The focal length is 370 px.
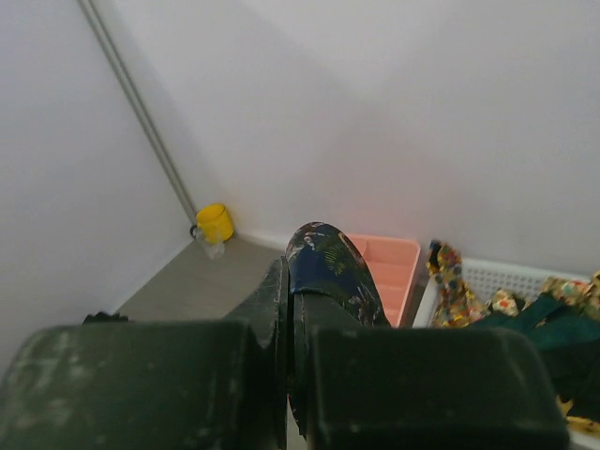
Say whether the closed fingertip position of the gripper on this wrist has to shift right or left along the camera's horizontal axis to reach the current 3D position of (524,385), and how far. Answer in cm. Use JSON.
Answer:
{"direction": "right", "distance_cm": 2.2}

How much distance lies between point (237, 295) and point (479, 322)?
524mm

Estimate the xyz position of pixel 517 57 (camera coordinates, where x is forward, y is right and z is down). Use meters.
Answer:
(0.459, 0.274, -0.211)

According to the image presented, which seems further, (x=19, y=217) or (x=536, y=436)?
(x=19, y=217)

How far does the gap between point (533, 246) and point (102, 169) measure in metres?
0.96

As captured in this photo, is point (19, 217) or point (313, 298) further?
point (19, 217)

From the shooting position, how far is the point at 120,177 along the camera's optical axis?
0.96m

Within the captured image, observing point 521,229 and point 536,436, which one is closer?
point 536,436

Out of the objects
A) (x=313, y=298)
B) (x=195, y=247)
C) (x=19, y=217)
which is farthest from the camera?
(x=195, y=247)

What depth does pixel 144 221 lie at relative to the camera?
103.7 centimetres

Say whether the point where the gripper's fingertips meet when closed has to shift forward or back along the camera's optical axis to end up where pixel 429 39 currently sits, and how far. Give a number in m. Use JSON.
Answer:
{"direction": "forward", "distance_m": 0.349}

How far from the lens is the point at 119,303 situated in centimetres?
96.3

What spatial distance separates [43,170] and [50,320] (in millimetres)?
355

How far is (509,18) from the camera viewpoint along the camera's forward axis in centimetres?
43.9

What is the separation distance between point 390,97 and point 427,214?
231 millimetres

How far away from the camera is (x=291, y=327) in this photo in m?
0.08

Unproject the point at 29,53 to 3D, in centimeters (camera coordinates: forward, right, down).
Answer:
(75.8, -56.7, -35.6)

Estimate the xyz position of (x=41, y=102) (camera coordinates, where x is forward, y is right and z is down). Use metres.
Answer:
(0.791, -0.566, -0.266)

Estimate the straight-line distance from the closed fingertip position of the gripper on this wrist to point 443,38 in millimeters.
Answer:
474

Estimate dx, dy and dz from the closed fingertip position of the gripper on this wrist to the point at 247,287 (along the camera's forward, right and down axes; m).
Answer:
(0.744, -0.127, 0.135)

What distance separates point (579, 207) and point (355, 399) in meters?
0.65

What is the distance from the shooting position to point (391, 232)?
0.77 metres

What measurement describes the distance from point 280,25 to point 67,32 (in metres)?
0.54

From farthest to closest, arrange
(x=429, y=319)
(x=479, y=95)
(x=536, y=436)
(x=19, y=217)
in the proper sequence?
(x=19, y=217) > (x=429, y=319) > (x=479, y=95) > (x=536, y=436)

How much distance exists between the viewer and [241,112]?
773mm

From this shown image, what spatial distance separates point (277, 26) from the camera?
0.60 metres

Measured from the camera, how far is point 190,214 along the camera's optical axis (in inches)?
45.02
